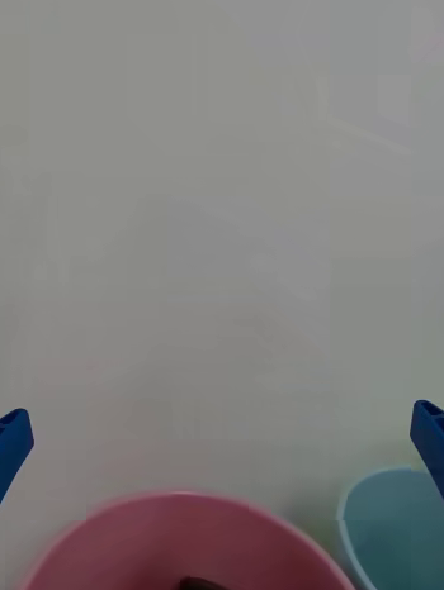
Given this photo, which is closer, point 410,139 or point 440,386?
point 410,139

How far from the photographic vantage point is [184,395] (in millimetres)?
356

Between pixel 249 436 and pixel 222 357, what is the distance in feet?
0.236

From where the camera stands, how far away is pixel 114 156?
288 mm

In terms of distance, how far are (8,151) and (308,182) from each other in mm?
185

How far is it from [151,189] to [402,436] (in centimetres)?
30.7

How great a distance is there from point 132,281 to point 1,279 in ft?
0.250

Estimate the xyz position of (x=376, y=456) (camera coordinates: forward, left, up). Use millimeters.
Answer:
(429, -132, -138)

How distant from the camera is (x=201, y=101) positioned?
292 millimetres

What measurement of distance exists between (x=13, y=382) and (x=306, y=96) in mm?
258

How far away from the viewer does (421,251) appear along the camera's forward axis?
0.377m

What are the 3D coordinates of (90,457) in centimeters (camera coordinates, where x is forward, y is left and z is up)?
(35.0, 9.1, -11.3)

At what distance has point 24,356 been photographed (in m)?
0.312

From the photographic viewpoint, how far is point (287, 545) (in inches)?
11.32

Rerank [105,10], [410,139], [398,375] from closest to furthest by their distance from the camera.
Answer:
[105,10] → [410,139] → [398,375]

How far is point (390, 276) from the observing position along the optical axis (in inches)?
14.82

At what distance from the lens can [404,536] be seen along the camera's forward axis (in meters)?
0.366

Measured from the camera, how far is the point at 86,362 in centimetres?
32.6

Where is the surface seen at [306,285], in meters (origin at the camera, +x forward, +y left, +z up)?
(0.357, -0.060, 0.007)

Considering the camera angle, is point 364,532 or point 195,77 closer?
point 195,77

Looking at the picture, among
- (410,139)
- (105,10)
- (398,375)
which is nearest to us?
(105,10)

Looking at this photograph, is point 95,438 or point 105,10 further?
point 95,438

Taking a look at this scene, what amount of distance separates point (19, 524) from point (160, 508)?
5.12 inches
